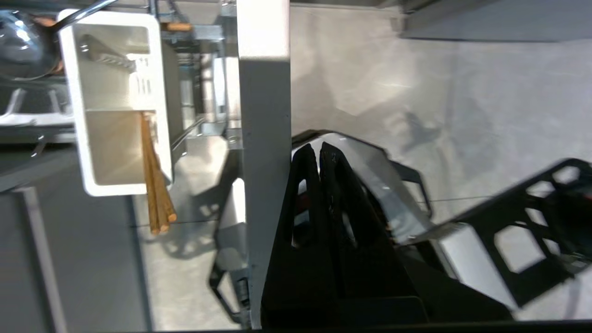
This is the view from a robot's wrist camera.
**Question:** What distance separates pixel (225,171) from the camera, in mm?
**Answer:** 921 millimeters.

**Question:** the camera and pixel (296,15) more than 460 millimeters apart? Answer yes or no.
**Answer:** Yes.

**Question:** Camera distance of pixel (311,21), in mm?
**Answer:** 888 millimeters.

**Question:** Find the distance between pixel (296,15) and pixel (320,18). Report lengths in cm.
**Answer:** 7.2 centimeters.

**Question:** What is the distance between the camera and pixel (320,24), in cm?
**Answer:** 89.2 centimeters.

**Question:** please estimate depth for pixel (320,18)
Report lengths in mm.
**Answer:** 889 millimeters.

